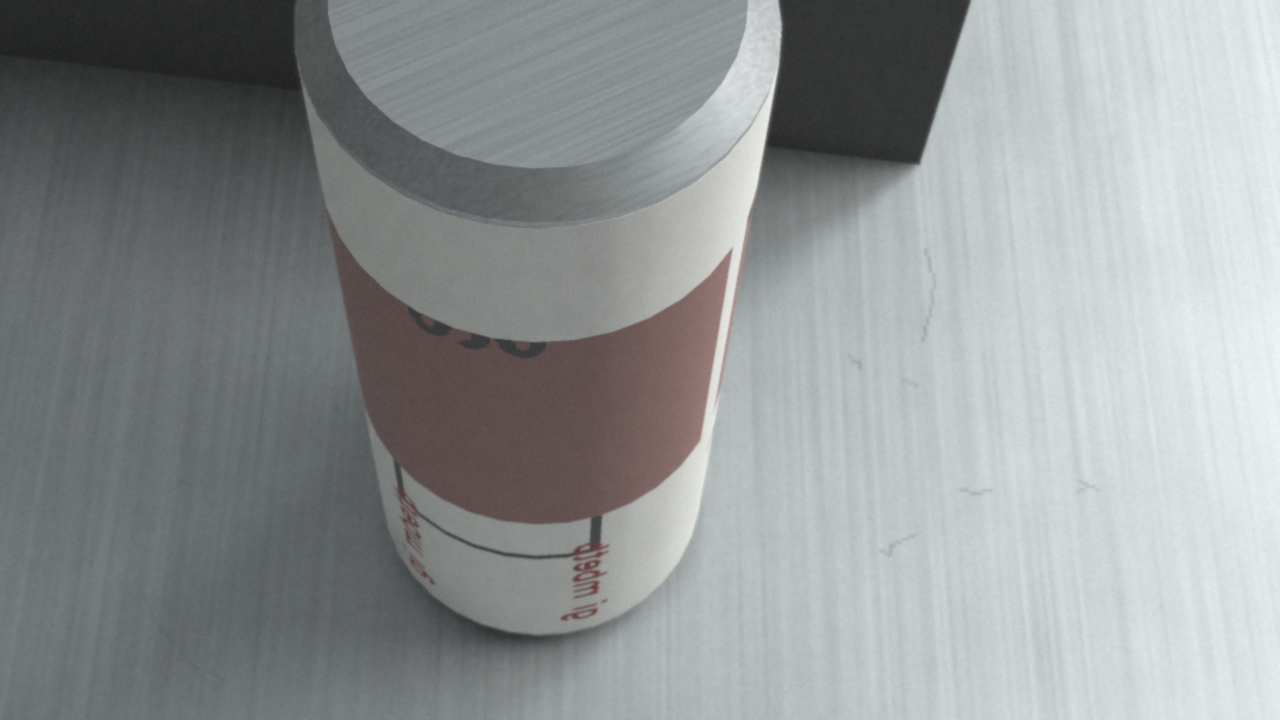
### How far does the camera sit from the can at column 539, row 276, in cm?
20.3

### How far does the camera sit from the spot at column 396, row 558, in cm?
31.4

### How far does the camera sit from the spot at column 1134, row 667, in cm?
31.1

